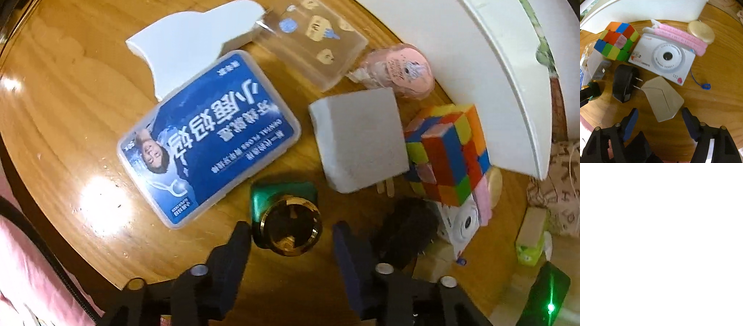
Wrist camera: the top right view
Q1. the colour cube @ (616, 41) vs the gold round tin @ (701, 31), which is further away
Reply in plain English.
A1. It would be the gold round tin.

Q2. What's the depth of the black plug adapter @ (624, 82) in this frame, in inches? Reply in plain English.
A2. 4.1 inches or so.

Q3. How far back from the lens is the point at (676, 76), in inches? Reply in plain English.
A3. I'd say 3.9 inches.

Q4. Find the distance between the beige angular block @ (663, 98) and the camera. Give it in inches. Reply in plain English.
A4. Somewhere near 3.9 inches.

